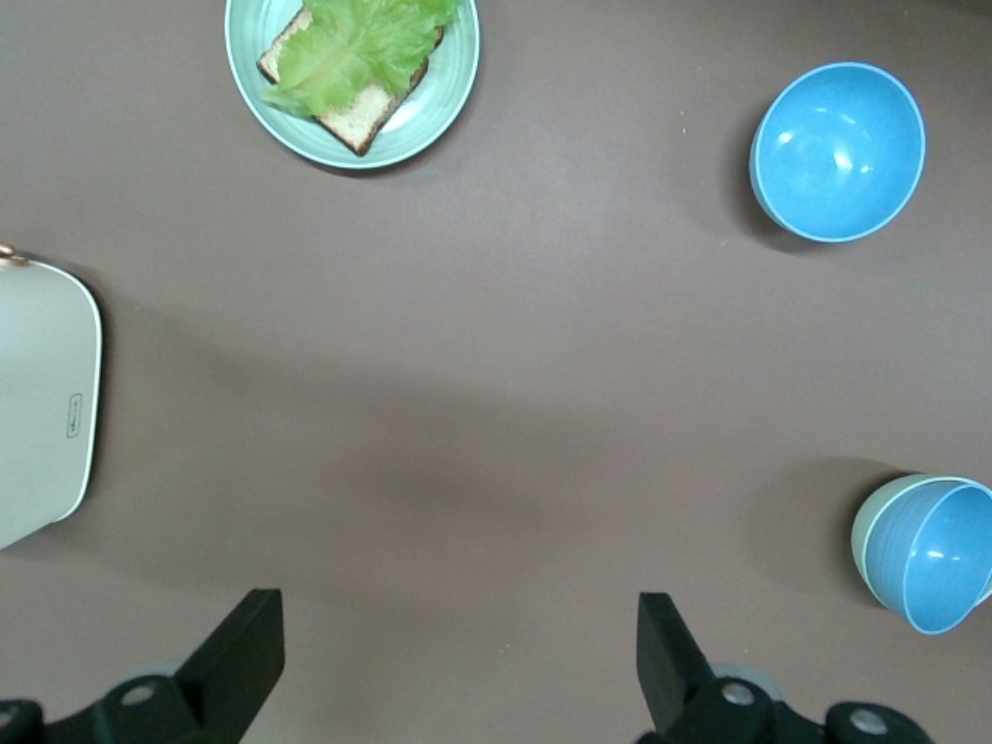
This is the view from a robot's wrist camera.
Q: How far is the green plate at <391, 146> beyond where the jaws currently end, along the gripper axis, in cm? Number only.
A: 35.5
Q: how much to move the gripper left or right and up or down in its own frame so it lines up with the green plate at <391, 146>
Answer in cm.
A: left 8.2; up 22.5
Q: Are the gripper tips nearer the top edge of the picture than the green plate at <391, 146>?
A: no
